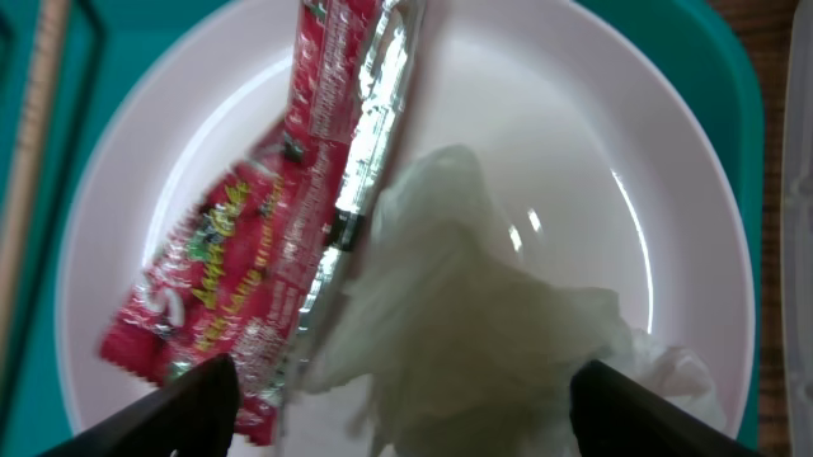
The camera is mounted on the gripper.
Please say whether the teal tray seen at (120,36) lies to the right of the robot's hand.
no
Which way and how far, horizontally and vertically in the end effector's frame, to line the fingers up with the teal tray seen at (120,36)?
10.9 cm to the left and 7.3 cm up
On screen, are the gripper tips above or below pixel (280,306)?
below
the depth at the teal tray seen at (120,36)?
15.7 cm
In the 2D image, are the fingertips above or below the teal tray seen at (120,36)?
below
